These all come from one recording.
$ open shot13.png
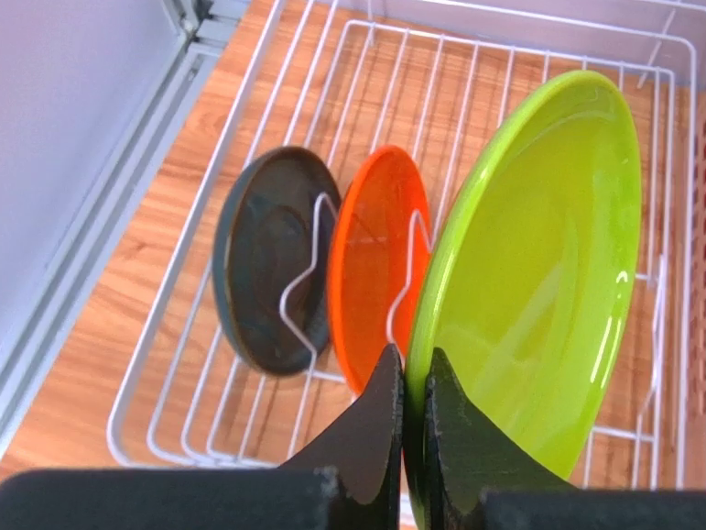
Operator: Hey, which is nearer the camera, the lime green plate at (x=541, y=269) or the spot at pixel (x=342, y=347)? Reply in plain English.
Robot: The lime green plate at (x=541, y=269) is closer to the camera.
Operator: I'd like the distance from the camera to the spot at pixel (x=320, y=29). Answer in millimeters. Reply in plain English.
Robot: Maybe 540mm.
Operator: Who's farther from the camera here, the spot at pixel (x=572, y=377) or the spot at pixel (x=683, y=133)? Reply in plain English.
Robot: My answer is the spot at pixel (x=683, y=133).
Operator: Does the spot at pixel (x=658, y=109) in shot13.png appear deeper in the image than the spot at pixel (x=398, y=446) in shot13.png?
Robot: yes
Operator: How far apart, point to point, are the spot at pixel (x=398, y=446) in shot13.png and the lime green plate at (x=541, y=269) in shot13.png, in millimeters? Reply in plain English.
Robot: 125mm
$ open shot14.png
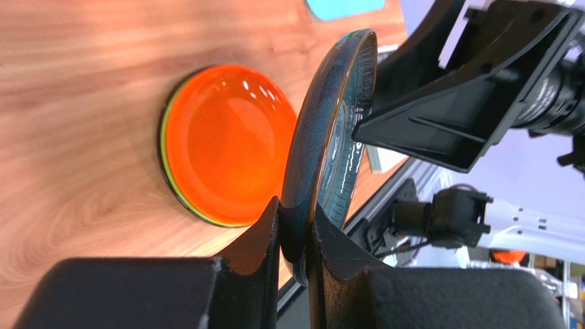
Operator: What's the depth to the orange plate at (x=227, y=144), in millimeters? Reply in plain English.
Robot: The depth is 289mm.
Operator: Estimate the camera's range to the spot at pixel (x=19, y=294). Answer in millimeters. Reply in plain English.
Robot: 190mm from the camera.
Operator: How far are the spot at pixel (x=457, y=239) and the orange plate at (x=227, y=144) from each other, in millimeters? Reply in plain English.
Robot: About 353mm apart.
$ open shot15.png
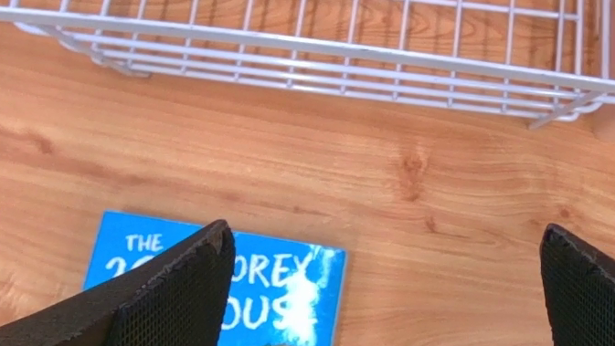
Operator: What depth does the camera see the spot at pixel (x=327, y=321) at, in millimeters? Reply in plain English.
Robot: Estimated at 300mm.
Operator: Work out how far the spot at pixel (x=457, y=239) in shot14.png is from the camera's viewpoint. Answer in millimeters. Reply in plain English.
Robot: Depth: 426mm.
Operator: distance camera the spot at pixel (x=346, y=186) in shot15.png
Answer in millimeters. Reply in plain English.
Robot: The spot at pixel (x=346, y=186) in shot15.png sits about 341mm away.
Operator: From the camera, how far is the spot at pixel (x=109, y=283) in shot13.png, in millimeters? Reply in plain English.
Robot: Around 454mm.
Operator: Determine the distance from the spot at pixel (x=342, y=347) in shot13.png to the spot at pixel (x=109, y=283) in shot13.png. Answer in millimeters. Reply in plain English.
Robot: About 240mm, straight-line.
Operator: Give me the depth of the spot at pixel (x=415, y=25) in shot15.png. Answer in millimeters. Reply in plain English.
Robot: About 359mm from the camera.
